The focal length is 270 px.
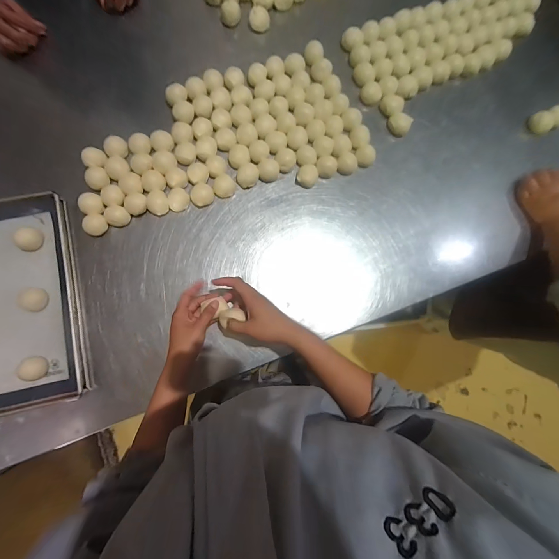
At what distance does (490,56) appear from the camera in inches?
23.02

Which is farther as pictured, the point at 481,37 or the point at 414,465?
the point at 481,37

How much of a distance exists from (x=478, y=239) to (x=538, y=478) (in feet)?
1.566

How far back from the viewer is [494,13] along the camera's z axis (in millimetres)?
602

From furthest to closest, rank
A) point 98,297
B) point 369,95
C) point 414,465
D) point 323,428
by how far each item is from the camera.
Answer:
point 369,95, point 98,297, point 323,428, point 414,465

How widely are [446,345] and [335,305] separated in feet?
3.517

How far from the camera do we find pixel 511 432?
1.296 meters

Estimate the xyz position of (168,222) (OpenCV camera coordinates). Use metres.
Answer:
(-0.219, -0.112, 0.534)

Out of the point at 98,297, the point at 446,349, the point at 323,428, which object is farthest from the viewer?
the point at 446,349

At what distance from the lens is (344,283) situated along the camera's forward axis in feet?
1.791

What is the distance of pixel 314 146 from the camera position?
56.1 cm

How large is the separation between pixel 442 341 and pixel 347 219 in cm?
107.4

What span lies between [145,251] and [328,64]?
1.745 ft

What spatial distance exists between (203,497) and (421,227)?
0.581m

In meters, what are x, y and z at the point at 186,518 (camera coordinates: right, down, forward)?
(-0.062, 0.161, 0.182)

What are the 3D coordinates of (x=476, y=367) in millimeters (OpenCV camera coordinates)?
(952, 424, 1313)

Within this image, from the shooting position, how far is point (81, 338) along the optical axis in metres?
0.496

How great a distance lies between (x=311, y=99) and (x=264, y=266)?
0.359 m

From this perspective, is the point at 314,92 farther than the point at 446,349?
No

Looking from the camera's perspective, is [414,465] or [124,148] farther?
[124,148]

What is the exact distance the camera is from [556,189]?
536 millimetres

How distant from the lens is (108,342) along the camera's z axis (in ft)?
1.663

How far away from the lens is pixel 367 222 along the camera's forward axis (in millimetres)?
563
